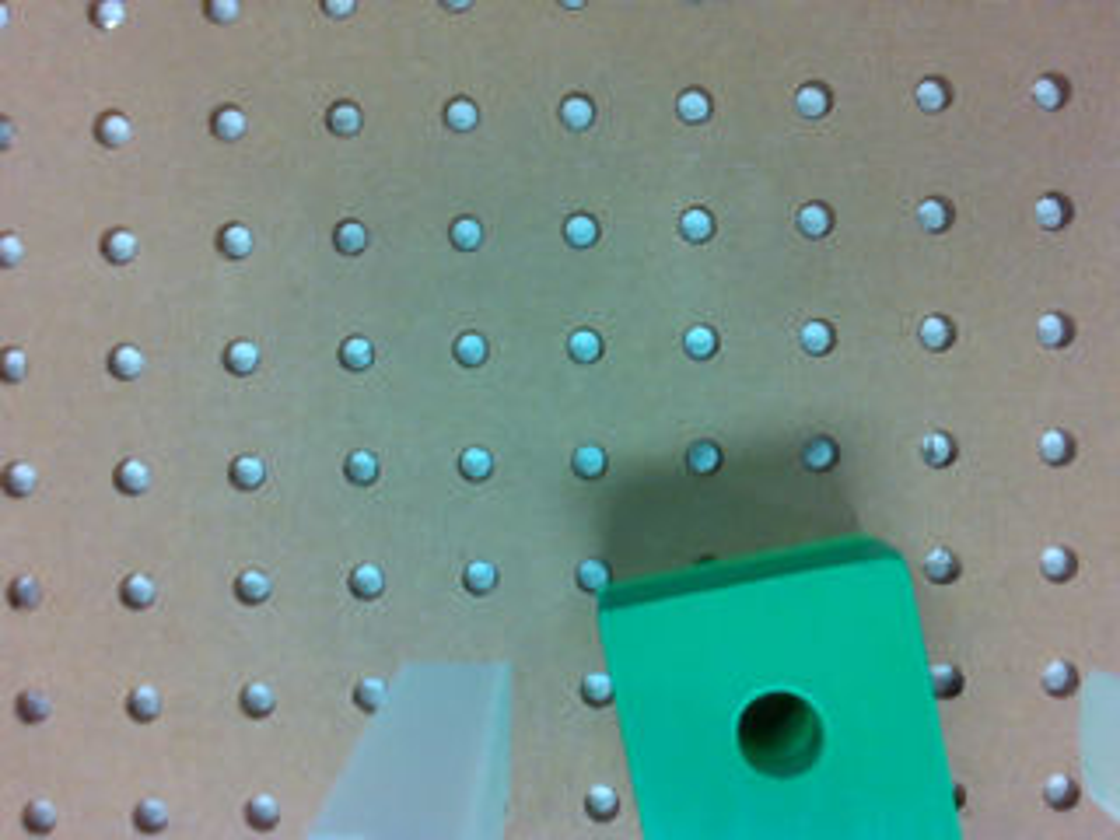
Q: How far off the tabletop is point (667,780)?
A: 3.0 cm
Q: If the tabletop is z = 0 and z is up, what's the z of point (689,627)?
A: 3.0 cm
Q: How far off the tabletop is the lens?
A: 22.9 cm
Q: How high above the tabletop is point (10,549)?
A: 0.0 cm
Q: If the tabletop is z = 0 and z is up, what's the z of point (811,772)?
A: 3.1 cm
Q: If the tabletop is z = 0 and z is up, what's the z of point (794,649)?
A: 3.0 cm
